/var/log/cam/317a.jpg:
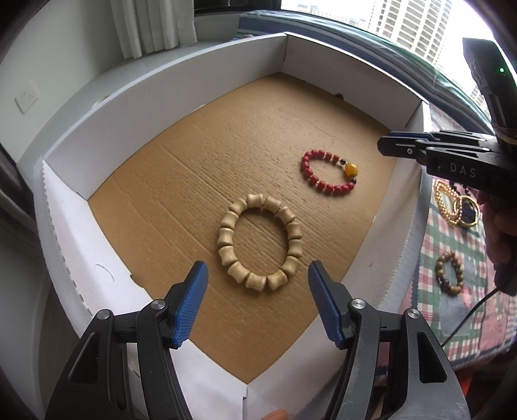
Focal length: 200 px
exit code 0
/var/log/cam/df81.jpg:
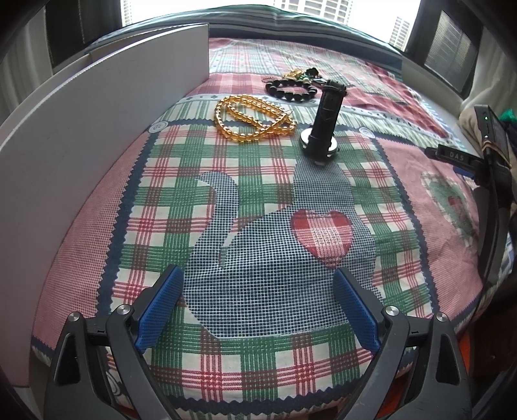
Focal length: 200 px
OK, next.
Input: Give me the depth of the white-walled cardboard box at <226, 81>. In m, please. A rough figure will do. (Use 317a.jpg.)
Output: Around 0.28 meters
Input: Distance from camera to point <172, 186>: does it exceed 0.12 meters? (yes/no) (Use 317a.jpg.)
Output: Yes
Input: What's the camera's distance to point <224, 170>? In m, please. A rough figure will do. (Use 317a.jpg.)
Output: Around 0.22 meters
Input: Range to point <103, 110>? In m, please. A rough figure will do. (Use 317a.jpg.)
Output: Around 0.16 meters
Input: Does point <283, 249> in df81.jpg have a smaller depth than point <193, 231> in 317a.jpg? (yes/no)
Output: Yes
